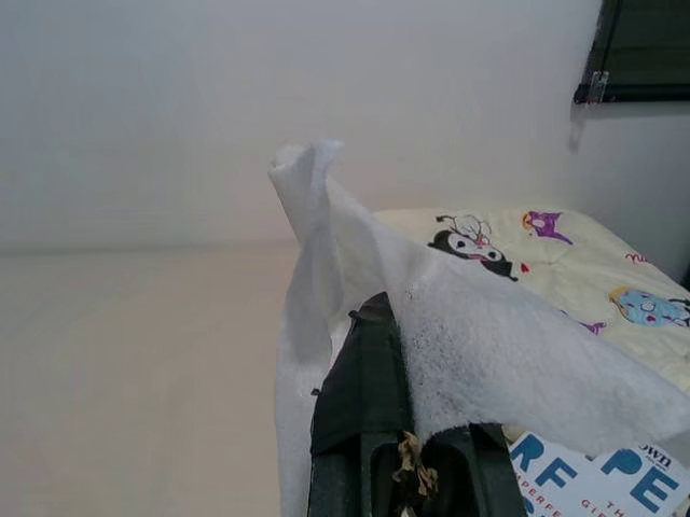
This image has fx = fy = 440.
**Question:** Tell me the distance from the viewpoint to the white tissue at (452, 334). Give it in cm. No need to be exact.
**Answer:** Roughly 7cm.

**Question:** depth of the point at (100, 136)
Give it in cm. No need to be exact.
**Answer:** Roughly 90cm.

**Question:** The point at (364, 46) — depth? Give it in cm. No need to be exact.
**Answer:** Roughly 91cm.

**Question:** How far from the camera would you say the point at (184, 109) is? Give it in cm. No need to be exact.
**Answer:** Roughly 91cm.

